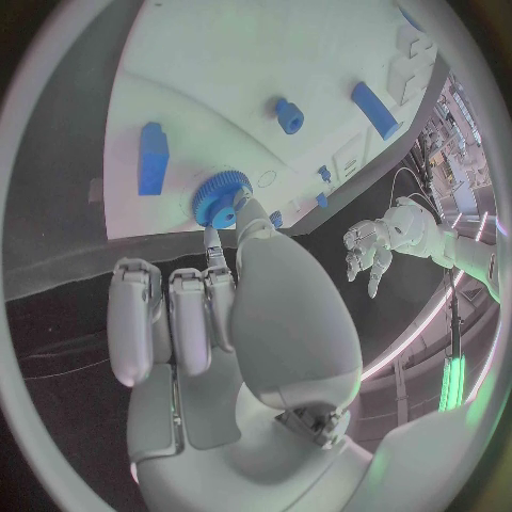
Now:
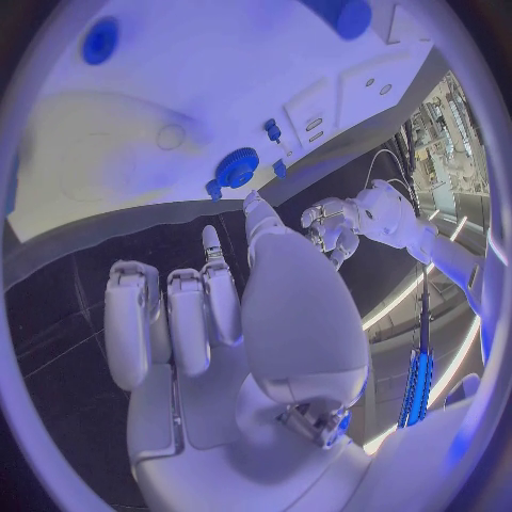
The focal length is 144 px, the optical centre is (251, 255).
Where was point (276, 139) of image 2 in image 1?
[328, 179]
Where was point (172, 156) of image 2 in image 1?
[260, 191]
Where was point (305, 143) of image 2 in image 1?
[342, 177]
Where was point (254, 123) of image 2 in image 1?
[313, 169]
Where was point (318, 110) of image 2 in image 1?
[354, 155]
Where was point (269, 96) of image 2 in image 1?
[325, 151]
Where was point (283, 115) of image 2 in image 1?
[331, 162]
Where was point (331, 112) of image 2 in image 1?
[362, 153]
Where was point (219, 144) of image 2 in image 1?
[289, 184]
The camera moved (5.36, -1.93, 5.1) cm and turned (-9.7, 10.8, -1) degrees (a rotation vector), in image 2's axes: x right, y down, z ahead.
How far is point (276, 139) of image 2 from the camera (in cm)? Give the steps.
In image 1: (328, 179)
Lens distortion: too large to triangulate
Depth by eye ~ 13.6 cm
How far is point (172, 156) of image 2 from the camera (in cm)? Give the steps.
In image 1: (260, 191)
Lens distortion: too large to triangulate
Depth by eye ~ 11.0 cm
